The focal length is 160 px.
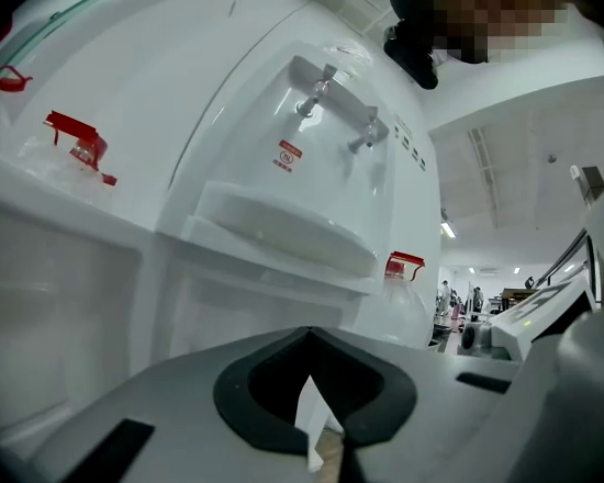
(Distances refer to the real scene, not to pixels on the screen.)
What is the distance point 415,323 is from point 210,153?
53.5 centimetres

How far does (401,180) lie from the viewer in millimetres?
828

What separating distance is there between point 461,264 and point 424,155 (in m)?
5.721

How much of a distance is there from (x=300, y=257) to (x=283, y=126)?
187mm

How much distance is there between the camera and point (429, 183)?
1.093 m

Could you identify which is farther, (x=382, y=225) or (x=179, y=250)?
(x=382, y=225)

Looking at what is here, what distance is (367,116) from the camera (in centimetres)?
27.9

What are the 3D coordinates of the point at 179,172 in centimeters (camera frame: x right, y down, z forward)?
(-10.9, -6.2, 12.4)

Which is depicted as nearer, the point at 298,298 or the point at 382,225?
the point at 298,298

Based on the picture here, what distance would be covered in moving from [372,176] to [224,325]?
41.6cm

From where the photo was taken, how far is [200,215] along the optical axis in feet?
0.424

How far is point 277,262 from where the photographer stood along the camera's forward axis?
0.517 ft

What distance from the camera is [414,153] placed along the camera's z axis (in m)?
1.007

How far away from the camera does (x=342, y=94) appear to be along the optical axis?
9.89 inches

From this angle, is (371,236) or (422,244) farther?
(422,244)

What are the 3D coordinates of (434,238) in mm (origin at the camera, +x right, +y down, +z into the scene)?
(976, -28, 1025)

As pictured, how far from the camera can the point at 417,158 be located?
40.36 inches

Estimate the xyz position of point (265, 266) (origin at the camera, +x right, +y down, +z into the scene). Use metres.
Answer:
(-0.035, 0.023, 0.153)

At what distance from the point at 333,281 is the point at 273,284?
0.237ft

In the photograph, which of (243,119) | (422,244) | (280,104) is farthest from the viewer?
(422,244)

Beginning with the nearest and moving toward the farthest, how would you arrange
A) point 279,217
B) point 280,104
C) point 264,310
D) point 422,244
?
1. point 279,217
2. point 280,104
3. point 264,310
4. point 422,244

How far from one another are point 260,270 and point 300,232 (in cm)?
7.8

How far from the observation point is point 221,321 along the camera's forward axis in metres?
0.301
